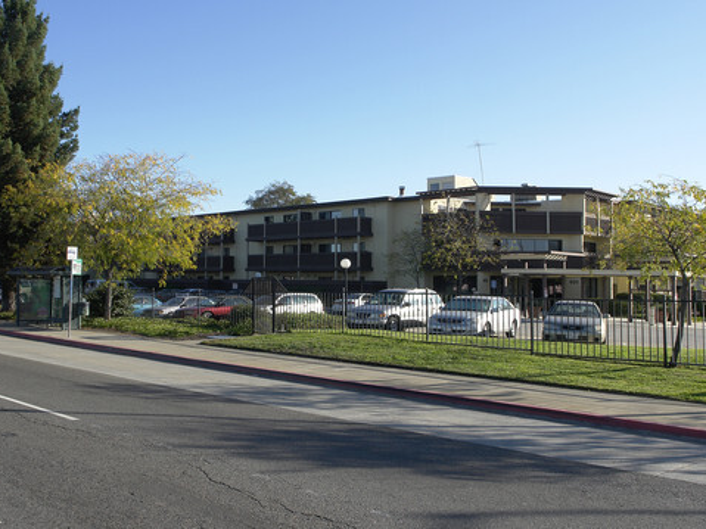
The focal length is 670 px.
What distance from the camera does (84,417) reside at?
8.92 metres

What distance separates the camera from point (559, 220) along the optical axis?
45.5m

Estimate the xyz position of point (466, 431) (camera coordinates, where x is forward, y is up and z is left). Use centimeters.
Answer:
(879, -219, -150)

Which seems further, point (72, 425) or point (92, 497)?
point (72, 425)

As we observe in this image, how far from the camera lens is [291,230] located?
53.8m

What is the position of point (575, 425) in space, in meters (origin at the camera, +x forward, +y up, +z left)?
(9.35, -2.26, -3.13)

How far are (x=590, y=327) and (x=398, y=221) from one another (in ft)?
116

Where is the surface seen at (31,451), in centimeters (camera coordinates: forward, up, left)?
(704, -195, 335)

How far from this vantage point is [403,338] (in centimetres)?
1848

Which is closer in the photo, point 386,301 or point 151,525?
point 151,525

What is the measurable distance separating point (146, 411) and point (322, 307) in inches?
510

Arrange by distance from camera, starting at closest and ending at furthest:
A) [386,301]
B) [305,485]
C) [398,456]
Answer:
[305,485], [398,456], [386,301]

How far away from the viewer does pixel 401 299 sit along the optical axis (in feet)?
66.1

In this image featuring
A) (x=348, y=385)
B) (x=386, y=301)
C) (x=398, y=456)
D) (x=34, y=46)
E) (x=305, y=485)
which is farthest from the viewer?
(x=34, y=46)

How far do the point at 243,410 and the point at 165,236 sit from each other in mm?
17132

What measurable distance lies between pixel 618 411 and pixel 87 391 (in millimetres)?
8445

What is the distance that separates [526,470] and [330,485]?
211 centimetres

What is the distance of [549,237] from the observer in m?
46.6

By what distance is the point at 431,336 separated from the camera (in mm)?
18018

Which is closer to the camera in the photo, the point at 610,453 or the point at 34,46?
the point at 610,453

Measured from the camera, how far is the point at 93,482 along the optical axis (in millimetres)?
6011

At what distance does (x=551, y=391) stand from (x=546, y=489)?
18.6 feet

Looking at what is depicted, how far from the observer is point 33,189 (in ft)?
89.7
